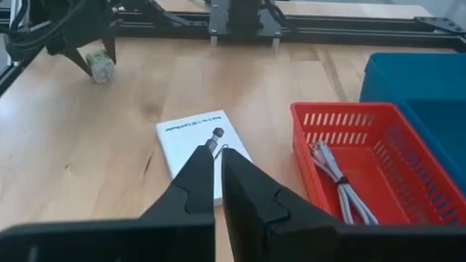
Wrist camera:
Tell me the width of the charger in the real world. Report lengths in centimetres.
3.4
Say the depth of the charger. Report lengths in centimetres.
43.4
